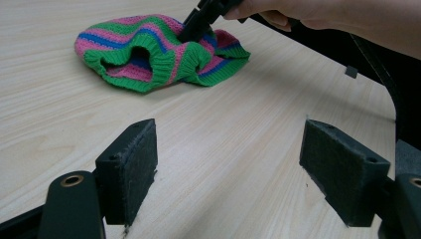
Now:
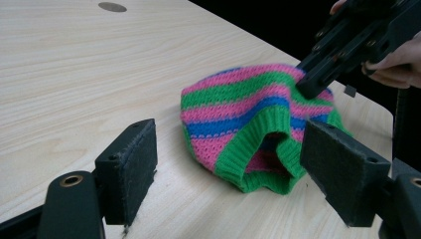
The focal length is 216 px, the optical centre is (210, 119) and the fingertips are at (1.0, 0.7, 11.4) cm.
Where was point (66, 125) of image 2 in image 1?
[51, 121]
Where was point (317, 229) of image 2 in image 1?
[318, 218]
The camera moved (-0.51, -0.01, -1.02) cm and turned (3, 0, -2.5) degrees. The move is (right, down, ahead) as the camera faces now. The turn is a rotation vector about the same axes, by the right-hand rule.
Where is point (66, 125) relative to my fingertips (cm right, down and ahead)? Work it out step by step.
Match in image 1: (51, 121)
Lens distortion: small
Corrected for the turn = (51, 121) rotated by (-3, 0, 2.5) degrees = (51, 125)
Shift in x = 51 - 66 = -15 px
Pixels from centre = 51 - 210 = -159 px
Depth = (focal length * move right - pixels from centre * move ahead) / shift = (216 * (-0.51) - (-159) * (-1.02)) / (-15) = (-110.16 - 162.18) / (-15) = -272.34 / (-15) = 18.2 cm
Right of the camera = (x - centre x) * depth / focal length = (66 - 210) * 18.2 / 216 = -12.1 cm
Down from the camera = (y - centre y) * depth / focal length = (125 - 119) * 18.2 / 216 = 0.5 cm
From the fingertips = (right, down, depth) - fingertips = (-12.1, 0.5, 18.2) - (1.0, 0.7, 11.4) = (-13.1, -0.2, 6.8) cm
If I closed now, would that point be between the fingertips? no
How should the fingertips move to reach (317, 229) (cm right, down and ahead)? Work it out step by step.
Match in image 1: (318, 218)
Lens distortion: small
Corrected for the turn = (318, 218) rotated by (-3, 0, 2.5) degrees = (316, 237)
Shift in y = 237 - 229 = 8 px, too small to triangulate
Depth by eye ~ 17.9 cm
Right of the camera = (x - centre x) * depth / focal length = (317 - 210) * 17.9 / 216 = 8.9 cm
Down from the camera = (y - centre y) * depth / focal length = (229 - 119) * 17.9 / 216 = 9.1 cm
From the fingertips = (right, down, depth) - fingertips = (8.9, 9.1, 17.9) - (1.0, 0.7, 11.4) = (7.9, 8.4, 6.5) cm
If I closed now, would that point be between the fingertips? no
